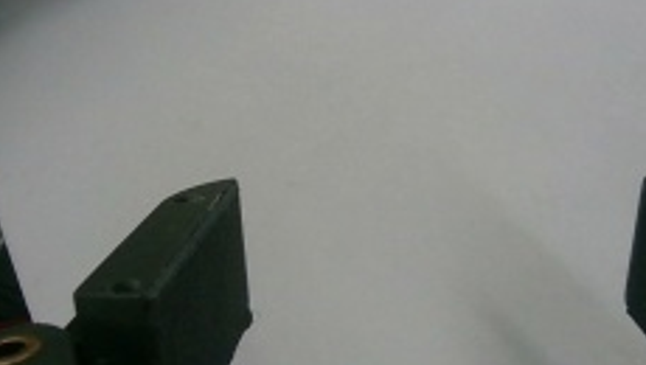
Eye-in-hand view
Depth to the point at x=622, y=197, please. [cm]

16.5

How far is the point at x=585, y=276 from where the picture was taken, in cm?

15.6

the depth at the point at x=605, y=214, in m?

0.164

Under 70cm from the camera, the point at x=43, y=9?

yes

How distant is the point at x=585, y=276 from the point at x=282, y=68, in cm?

15.5

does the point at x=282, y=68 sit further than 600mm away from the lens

no

